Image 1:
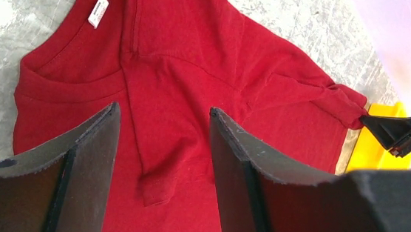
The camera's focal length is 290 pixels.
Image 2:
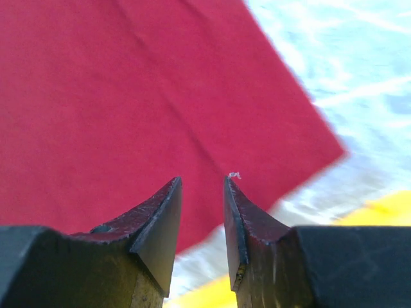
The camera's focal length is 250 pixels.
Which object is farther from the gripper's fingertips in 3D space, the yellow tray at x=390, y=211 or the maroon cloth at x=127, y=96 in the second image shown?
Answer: The yellow tray.
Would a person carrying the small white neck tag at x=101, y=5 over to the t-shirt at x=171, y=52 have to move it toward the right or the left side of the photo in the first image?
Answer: Right.
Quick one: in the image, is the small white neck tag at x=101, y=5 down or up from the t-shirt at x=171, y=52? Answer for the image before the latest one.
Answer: Up.
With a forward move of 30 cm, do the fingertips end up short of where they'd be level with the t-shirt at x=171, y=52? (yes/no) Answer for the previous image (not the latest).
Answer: No.
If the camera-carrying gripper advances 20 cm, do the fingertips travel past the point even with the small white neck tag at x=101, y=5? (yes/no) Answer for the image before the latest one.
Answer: Yes.
